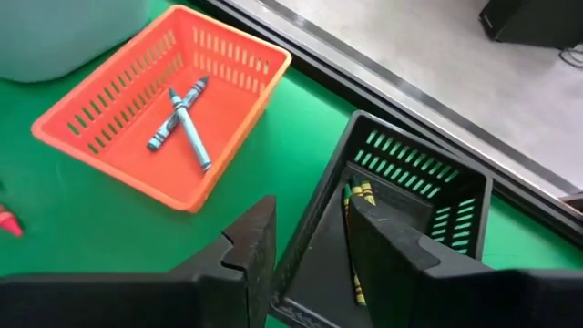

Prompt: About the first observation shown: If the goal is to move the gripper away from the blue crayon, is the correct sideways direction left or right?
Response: Right

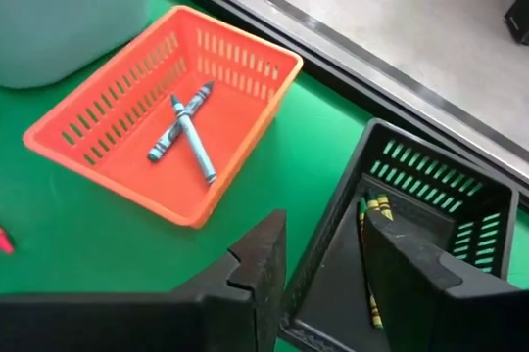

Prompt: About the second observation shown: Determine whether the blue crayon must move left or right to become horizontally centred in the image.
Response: Right

